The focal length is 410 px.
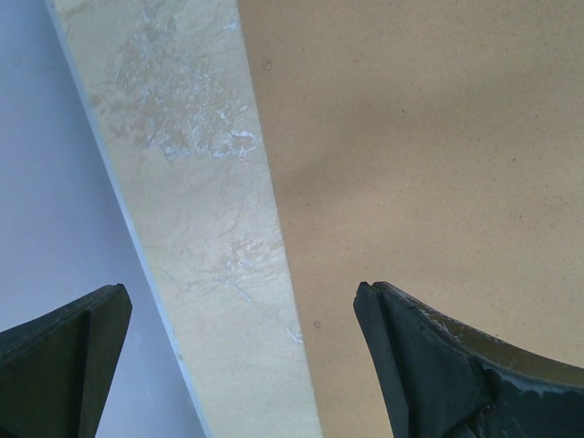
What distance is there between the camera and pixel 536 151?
0.717 feet

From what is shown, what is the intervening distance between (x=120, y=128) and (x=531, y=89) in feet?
0.859

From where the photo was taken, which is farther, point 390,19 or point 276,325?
point 276,325

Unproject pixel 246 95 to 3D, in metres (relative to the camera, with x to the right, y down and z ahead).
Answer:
(-0.030, -0.079, 0.259)

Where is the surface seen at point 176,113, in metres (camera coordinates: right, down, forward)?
(-0.080, -0.073, 0.278)

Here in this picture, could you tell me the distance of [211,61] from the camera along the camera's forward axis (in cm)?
26.1

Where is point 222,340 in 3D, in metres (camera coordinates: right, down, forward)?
(-0.055, 0.095, 0.315)

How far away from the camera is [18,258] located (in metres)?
0.275

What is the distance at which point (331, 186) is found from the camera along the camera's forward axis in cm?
25.7

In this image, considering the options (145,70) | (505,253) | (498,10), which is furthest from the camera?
(145,70)

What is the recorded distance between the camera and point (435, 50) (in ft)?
0.723

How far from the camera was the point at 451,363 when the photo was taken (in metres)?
0.088

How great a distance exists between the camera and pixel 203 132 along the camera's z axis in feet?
0.903

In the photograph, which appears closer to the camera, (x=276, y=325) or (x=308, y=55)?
(x=308, y=55)

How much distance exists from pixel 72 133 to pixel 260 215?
0.173m

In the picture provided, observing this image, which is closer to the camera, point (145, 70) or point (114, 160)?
point (145, 70)

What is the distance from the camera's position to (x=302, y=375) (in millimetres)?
299

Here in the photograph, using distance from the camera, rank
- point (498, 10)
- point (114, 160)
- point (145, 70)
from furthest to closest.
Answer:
point (114, 160)
point (145, 70)
point (498, 10)

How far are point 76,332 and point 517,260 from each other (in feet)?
0.739

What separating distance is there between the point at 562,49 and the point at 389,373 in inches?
7.08

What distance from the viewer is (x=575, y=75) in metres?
0.205

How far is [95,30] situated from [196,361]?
10.42 inches
